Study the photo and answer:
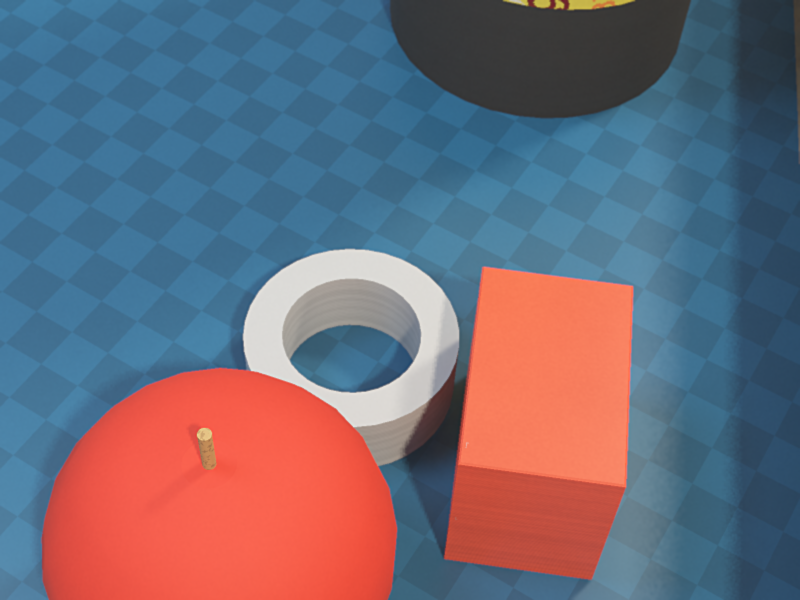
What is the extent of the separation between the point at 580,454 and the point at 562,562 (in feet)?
0.121

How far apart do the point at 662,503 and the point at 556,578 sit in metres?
0.032

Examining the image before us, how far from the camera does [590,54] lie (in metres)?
0.350

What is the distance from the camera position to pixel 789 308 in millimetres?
332

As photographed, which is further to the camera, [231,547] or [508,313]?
[508,313]

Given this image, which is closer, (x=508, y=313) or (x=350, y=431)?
(x=350, y=431)

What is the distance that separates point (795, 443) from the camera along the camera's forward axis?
0.308 m

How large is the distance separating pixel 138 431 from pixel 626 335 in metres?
0.103

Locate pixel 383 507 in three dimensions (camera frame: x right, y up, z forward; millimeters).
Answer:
(-3, -39, 244)

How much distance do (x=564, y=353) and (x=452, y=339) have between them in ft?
0.123

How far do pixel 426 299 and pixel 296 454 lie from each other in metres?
0.081

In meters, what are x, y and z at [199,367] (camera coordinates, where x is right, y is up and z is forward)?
(-0.048, -0.016, 0.314)

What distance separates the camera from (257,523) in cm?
22.4

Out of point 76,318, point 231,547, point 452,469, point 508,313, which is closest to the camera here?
point 231,547

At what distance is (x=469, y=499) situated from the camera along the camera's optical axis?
26.3 centimetres

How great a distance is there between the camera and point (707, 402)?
1.030 feet

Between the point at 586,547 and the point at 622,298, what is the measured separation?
5.3 cm

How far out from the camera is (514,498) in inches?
10.25

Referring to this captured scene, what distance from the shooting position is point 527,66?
35.3cm

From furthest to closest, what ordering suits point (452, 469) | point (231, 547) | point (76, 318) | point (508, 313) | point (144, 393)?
point (76, 318)
point (452, 469)
point (508, 313)
point (144, 393)
point (231, 547)

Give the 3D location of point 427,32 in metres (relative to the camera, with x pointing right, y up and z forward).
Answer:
(0.008, 0.075, 0.363)

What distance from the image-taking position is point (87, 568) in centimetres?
22.6

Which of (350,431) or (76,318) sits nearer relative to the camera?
(350,431)
